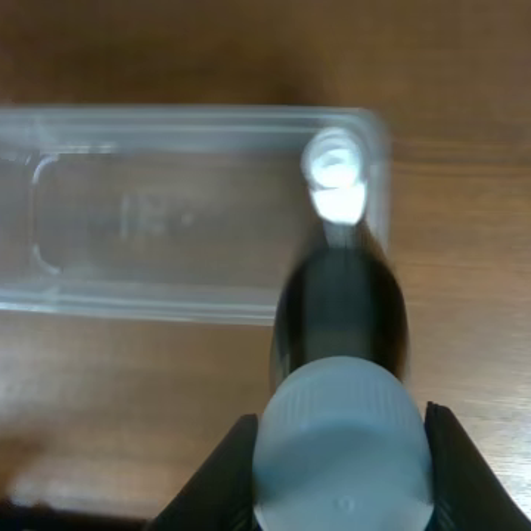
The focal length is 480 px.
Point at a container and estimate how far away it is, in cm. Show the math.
Position in the image: (95, 211)
Endpoints: (145, 318), (147, 108)
Span in the image = √((147 - 145)² + (318 - 108)²) = 210 px
True span ≈ 17.8 cm
Depth = focal length · true span / span in the image = 480 · 17.8 / 210 = 40.7 cm
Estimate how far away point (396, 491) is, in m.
0.076
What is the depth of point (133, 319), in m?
0.415
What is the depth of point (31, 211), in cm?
41.8
